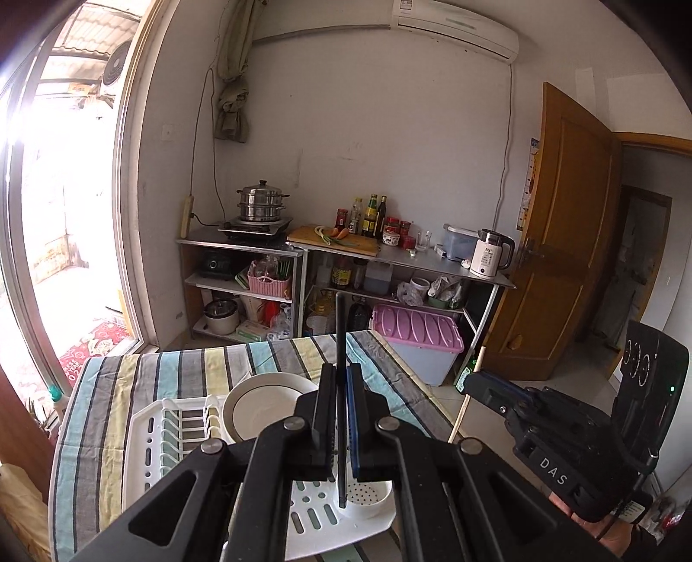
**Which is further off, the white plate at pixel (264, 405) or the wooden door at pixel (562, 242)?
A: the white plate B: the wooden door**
B

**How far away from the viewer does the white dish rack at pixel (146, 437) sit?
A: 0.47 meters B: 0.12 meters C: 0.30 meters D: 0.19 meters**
C

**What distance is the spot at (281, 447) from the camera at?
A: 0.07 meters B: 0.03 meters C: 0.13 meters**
A

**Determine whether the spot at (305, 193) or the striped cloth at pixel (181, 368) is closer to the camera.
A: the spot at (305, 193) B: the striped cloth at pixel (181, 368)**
B

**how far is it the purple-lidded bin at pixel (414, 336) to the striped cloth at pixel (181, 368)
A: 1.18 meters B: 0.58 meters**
A

